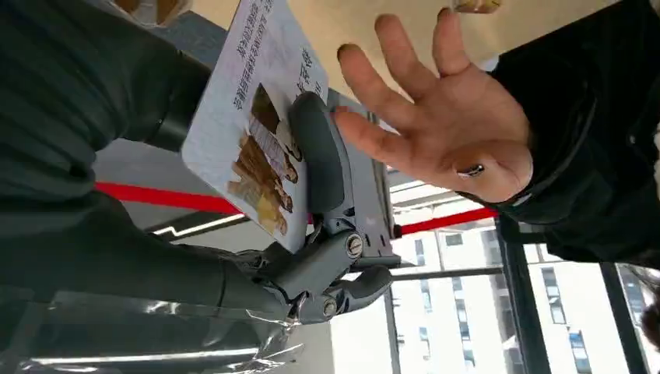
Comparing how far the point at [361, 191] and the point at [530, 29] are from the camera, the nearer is the point at [530, 29].
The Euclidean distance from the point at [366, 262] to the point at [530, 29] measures 86.4 centimeters.
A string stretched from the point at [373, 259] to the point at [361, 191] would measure 26.7 centimeters.
